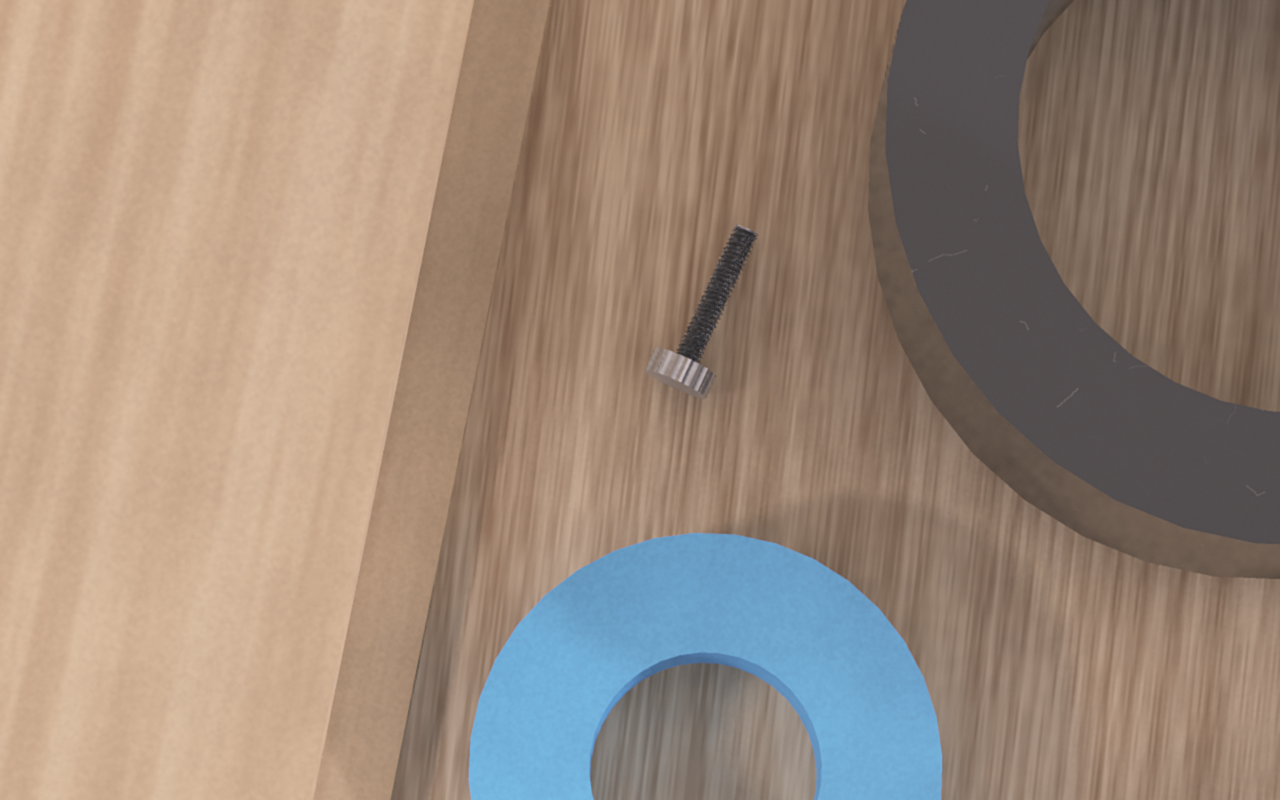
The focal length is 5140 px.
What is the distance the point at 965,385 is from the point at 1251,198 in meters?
0.067

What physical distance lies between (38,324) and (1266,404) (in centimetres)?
23.0

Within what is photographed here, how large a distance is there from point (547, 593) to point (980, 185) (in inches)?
3.28

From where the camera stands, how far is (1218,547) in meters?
0.695

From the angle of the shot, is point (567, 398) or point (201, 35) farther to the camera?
point (567, 398)

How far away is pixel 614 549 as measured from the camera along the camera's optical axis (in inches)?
28.71

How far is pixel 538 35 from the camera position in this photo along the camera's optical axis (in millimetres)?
733

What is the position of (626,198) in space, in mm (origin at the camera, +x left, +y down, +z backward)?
(2, -29, -736)

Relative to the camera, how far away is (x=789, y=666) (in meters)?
0.708

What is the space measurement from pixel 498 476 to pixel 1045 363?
89mm

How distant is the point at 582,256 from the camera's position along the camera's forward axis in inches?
28.92

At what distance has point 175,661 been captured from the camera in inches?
21.97

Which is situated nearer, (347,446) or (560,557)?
(347,446)

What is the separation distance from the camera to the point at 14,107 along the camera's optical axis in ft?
1.856

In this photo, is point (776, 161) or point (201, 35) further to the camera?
point (776, 161)

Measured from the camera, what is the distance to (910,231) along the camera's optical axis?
27.03 inches

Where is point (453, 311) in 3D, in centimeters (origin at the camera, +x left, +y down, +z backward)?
(2.6, -1.3, -72.8)
